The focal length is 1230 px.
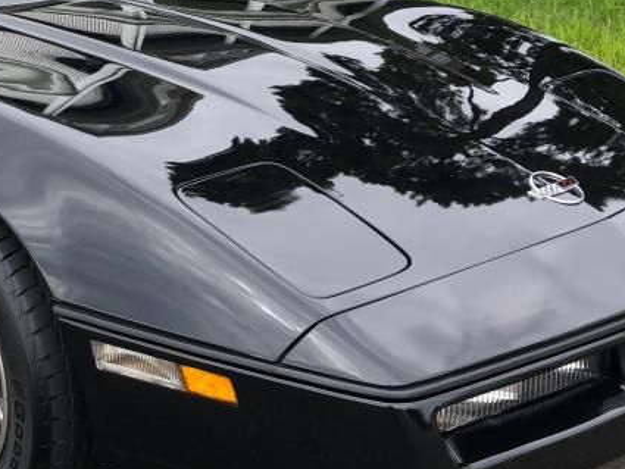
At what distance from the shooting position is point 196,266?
2.23 metres

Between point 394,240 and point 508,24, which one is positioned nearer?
point 394,240

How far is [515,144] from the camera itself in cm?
277

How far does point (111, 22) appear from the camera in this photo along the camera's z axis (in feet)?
10.6

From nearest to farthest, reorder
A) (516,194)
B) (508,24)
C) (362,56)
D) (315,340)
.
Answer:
1. (315,340)
2. (516,194)
3. (362,56)
4. (508,24)

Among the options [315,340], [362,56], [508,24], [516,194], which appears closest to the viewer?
[315,340]

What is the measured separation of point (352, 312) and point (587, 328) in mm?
431

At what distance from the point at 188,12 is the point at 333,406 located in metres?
1.63

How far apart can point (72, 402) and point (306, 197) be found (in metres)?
0.61

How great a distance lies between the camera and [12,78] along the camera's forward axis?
9.08 ft

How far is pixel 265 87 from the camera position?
2.85m

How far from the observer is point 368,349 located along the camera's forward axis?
6.98ft

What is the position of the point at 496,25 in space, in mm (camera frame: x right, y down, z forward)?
(523, -602, 3621)

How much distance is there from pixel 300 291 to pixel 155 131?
573 mm

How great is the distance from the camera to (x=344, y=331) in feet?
7.04

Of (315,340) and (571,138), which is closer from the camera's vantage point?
(315,340)

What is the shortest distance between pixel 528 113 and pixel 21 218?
1.23 metres

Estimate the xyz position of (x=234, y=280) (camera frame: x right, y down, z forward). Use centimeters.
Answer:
(-14, 8, 220)

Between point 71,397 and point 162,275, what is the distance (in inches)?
14.1

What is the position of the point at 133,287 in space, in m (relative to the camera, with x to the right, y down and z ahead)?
(-0.33, 0.10, 2.26)

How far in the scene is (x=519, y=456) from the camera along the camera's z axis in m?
2.20

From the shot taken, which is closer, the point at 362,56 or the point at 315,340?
the point at 315,340

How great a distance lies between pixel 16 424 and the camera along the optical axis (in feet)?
8.04
